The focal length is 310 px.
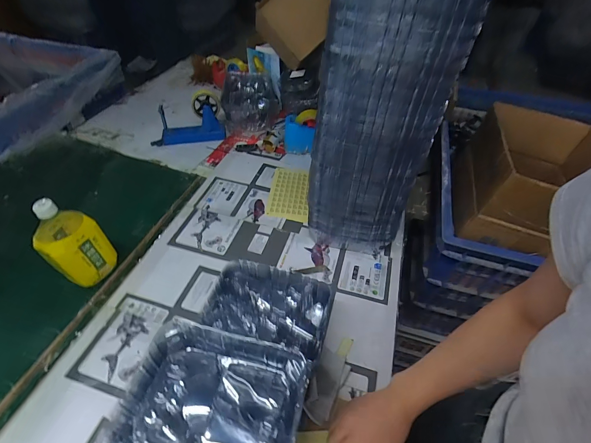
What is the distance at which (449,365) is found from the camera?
39.6cm

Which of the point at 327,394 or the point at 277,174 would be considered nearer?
the point at 327,394

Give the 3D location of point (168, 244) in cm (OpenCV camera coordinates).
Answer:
(-30.3, 5.5, 73.2)

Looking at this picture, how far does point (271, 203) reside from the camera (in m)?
0.84

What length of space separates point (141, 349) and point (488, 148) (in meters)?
0.89

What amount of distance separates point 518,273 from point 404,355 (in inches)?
22.70

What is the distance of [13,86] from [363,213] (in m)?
1.56

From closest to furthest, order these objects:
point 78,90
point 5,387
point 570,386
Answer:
1. point 570,386
2. point 5,387
3. point 78,90

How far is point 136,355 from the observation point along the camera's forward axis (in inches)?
22.03

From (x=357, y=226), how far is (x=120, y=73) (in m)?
1.11

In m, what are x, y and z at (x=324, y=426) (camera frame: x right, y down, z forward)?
(0.045, 0.326, 0.490)

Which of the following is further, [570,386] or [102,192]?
[102,192]

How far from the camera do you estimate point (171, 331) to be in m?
0.42

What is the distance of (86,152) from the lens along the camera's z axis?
3.054 feet

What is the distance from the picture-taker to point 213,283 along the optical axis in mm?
670

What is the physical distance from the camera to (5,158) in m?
0.89

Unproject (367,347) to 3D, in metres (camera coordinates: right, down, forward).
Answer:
(0.137, 0.240, 0.588)

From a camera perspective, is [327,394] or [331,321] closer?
[327,394]

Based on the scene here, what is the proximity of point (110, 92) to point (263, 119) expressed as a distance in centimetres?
64.8

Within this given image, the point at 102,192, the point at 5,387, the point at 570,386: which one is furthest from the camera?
the point at 102,192

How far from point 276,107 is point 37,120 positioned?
29.94 inches

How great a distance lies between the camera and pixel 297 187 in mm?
887

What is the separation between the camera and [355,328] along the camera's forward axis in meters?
0.62
